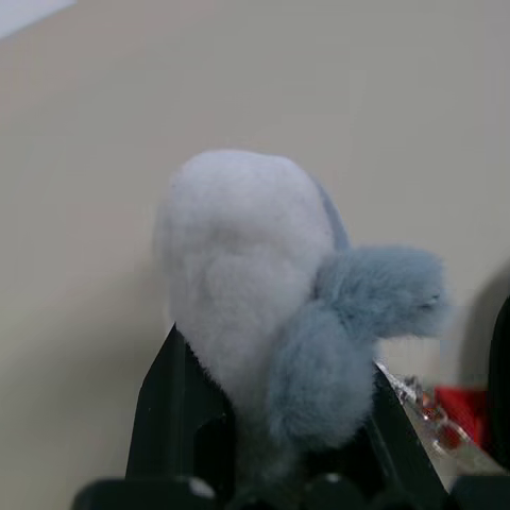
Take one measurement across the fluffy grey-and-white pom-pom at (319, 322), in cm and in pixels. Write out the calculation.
Actual span ≈ 5.0 cm
Endpoints: (254, 153), (359, 426)
Span in the image = √((359 - 254)² + (426 - 153)²) = 292 px
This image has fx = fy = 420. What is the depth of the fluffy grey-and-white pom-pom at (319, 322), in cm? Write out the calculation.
Distance = focal length · actual span / span in the image = 420 · 5.0 / 292 = 7.2 cm
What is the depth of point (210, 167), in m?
0.079
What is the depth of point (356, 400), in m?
0.060
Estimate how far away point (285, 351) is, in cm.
6.3
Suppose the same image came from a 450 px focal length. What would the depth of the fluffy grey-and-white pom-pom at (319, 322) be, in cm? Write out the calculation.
Distance = focal length · actual span / span in the image = 450 · 5.0 / 292 = 7.7 cm
